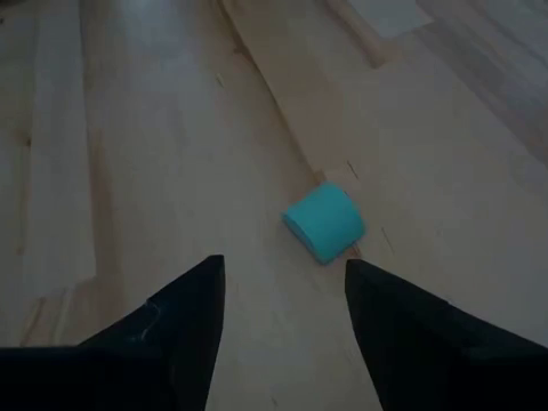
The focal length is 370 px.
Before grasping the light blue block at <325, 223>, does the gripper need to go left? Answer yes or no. No
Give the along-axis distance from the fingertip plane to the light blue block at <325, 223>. ~7.6 cm
